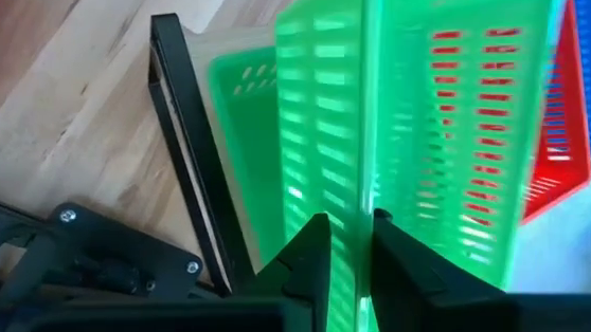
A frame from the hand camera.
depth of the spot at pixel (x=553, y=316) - 3 centimetres.
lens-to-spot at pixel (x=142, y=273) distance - 30 centimetres.
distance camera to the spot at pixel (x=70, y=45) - 29 centimetres.
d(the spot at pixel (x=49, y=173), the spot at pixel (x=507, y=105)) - 33 centimetres.
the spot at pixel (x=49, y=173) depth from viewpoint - 29 centimetres.
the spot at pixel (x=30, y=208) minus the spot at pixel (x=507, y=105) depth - 14 centimetres.
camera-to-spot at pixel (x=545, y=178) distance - 25 centimetres.
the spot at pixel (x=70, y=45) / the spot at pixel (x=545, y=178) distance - 39 centimetres.
